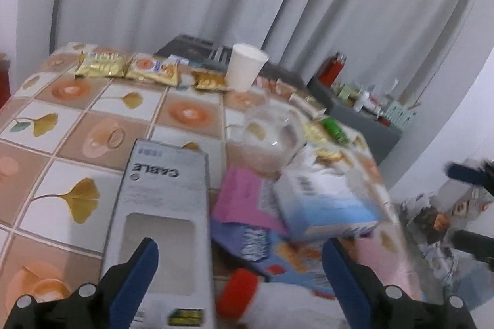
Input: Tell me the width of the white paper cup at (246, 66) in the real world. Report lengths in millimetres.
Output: approximately 62 mm
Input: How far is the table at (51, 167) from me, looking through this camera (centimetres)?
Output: approximately 20.3 cm
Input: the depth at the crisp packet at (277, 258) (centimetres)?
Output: approximately 20.4 cm
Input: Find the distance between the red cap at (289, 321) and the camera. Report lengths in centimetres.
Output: approximately 14.2 cm
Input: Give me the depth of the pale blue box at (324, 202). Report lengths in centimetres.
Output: approximately 24.5 cm
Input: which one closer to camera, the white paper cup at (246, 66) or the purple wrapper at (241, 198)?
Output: the purple wrapper
